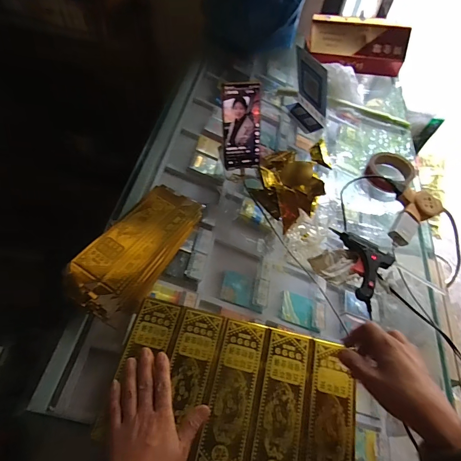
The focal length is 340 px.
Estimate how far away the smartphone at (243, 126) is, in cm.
66.8
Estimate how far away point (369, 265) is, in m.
0.592
